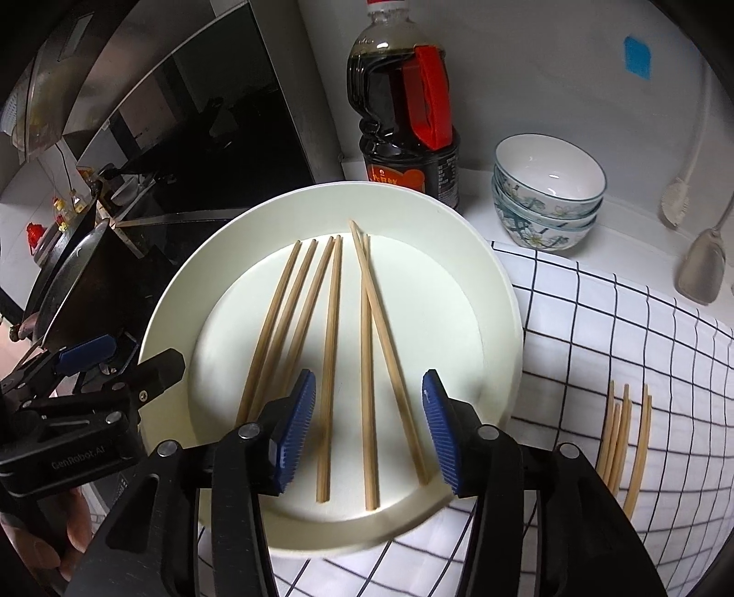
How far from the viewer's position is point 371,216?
256 millimetres

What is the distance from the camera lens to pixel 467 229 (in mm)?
184

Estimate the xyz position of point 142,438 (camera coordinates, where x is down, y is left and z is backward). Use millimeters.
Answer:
(88, 159, -136)

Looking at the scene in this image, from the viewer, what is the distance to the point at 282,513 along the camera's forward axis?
0.153m

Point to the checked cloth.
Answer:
(619, 331)

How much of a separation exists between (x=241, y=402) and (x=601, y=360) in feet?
1.025

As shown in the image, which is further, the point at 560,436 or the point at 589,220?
the point at 589,220

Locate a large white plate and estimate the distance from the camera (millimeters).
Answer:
(458, 239), 199 millimeters

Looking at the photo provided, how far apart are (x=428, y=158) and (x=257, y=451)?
0.248m

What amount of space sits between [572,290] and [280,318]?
27.1 centimetres

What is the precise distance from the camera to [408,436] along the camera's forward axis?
0.562 ft

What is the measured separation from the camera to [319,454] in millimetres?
176

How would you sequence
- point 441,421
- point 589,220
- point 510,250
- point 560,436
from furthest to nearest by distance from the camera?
point 510,250 → point 589,220 → point 560,436 → point 441,421

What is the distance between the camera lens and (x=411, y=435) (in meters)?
0.171

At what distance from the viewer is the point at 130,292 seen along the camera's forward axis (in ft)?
0.821

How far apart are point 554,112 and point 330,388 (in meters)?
0.356

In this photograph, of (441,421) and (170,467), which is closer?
(170,467)

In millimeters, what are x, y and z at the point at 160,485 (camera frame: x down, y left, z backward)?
(45, 54, -48)

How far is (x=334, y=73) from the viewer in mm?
250

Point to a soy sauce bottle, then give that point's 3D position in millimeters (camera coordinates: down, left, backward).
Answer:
(403, 124), at (-164, -30, -204)
